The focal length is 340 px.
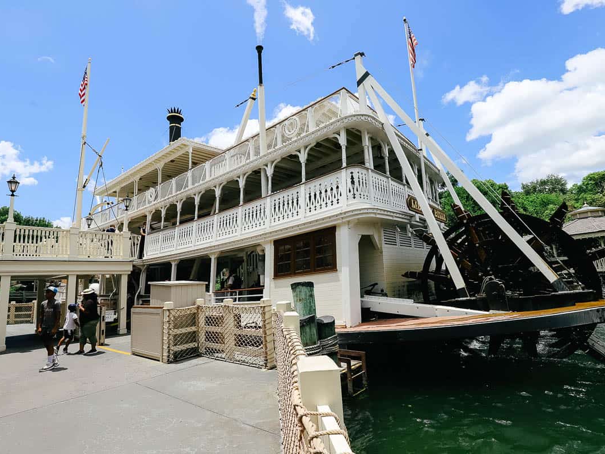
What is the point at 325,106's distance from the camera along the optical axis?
35.5 feet

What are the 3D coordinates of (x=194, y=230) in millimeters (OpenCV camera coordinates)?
(-4481, 150, 13769)

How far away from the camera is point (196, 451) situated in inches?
136

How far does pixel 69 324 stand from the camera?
9.05 meters

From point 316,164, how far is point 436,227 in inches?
214

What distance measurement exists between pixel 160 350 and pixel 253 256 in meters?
9.20

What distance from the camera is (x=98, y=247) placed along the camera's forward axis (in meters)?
13.1

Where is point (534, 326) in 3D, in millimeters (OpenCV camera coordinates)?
(3881, 1654, 5734)

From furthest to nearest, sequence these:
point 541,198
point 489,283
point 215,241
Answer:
point 541,198 → point 215,241 → point 489,283

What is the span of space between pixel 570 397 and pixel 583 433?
1530 mm

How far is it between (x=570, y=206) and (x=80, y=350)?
2123 inches

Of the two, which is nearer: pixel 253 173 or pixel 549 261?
pixel 549 261

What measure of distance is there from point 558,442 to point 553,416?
89 centimetres

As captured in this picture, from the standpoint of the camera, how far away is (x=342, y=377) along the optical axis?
708 cm

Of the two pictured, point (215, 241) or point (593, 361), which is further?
point (215, 241)

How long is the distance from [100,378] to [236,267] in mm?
17048

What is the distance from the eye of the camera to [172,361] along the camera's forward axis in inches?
298

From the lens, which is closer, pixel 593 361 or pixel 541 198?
pixel 593 361

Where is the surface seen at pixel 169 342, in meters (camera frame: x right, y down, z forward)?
(-3.06, 2.64, 7.59)

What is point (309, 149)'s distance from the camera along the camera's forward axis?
10824mm

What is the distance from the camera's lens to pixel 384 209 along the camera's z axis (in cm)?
907

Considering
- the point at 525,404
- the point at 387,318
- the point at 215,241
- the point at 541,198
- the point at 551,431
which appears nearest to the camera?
the point at 551,431

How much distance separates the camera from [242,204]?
39.5ft
